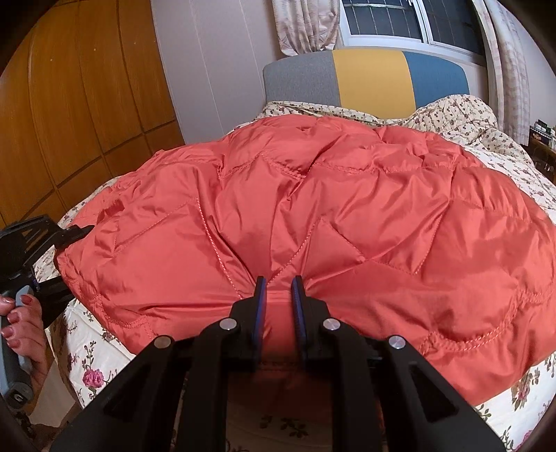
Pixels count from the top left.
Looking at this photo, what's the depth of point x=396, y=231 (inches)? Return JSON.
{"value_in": 4.8}
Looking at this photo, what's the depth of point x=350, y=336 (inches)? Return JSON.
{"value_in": 2.7}
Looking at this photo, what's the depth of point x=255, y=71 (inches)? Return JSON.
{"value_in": 44.9}
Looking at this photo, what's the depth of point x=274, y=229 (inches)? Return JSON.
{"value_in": 5.3}
